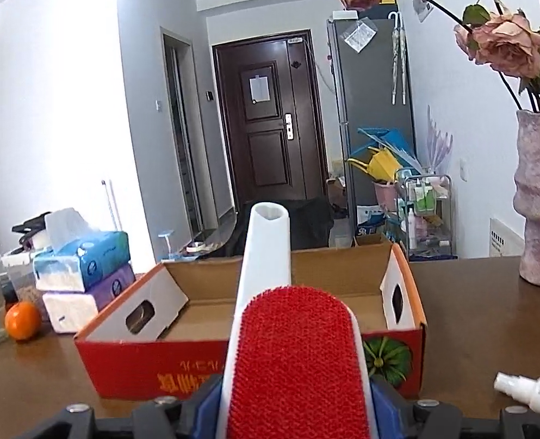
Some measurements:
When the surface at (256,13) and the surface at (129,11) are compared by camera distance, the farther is the surface at (256,13).
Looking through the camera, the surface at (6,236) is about 3.14 m away.
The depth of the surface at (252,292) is 0.18 m.
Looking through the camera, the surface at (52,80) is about 2.73 m away.
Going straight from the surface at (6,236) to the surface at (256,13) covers 3.62 m.
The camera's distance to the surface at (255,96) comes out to 4.78 m.
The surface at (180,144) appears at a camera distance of 3.83 m.
